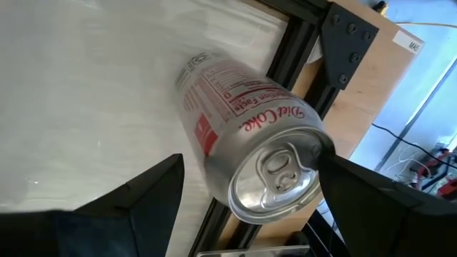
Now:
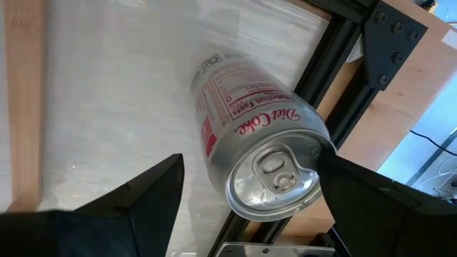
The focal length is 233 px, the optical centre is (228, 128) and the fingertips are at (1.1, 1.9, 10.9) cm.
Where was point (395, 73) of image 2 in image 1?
[353, 73]
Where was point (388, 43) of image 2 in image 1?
[344, 44]
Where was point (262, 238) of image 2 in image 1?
[237, 243]
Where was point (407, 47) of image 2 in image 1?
[362, 47]
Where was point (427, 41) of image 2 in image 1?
[379, 41]
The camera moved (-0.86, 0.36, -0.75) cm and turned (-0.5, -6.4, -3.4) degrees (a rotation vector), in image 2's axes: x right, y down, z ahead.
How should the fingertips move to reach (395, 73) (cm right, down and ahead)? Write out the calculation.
Match in image 1: (353, 73)
Lens distortion: small
Without the rotation = (353, 73) rotated by (0.5, 6.4, 3.4) degrees = (393, 76)
Disparity in y = 76 - 73 = 3 px, too small to triangulate
Depth ≈ 21.4 cm
Right of the camera ≈ 15.5 cm
Down from the camera ≈ -5.0 cm
From the fingertips = (right, down, depth) - fingertips = (15.5, -5.0, 21.4) - (1.1, 1.9, 10.9) = (14.4, -6.9, 10.5) cm
If I closed now, would that point be between the fingertips? no
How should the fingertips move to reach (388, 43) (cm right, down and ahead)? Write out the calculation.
Match in image 1: (344, 44)
Lens distortion: small
Without the rotation = (344, 44) rotated by (0.5, 6.4, 3.4) degrees = (384, 44)
Disparity in x = 384 - 388 = -4 px, too small to triangulate
Depth ≈ 19.7 cm
Right of the camera ≈ 13.7 cm
Down from the camera ≈ -7.2 cm
From the fingertips = (right, down, depth) - fingertips = (13.7, -7.2, 19.7) - (1.1, 1.9, 10.9) = (12.6, -9.1, 8.8) cm
If I closed now, would that point be between the fingertips? no
